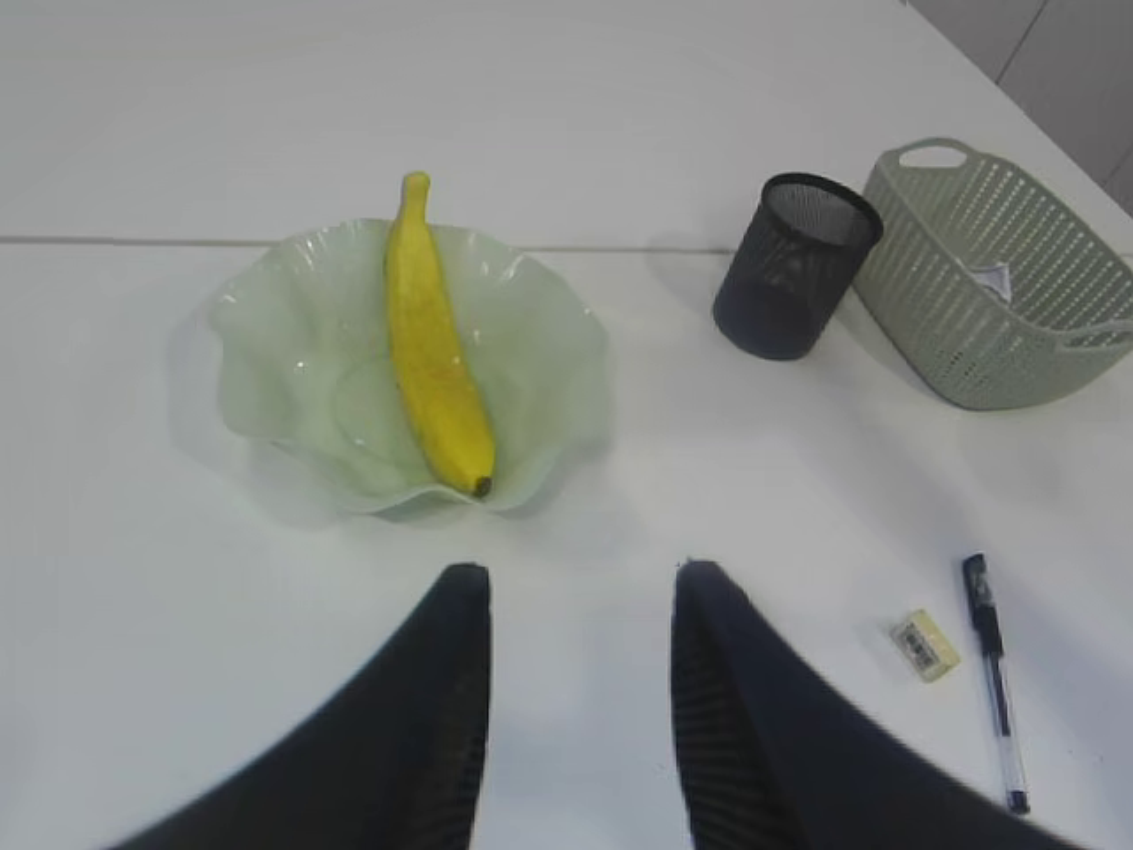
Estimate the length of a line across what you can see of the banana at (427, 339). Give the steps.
Actual size ~ 3.8 cm
Edge pixels: (392, 348), (456, 332)
Apparent size = sqrt((456 - 392)**2 + (348 - 332)**2) = 66 px
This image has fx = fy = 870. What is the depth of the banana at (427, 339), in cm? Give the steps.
Depth = focal length * actual size / apparent size = 870 * 3.8 / 66 = 50.1 cm
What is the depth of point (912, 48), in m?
1.046
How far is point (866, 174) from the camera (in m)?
0.819
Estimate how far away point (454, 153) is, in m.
0.694
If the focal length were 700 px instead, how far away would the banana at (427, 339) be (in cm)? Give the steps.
Depth = focal length * actual size / apparent size = 700 * 3.8 / 66 = 40.3 cm
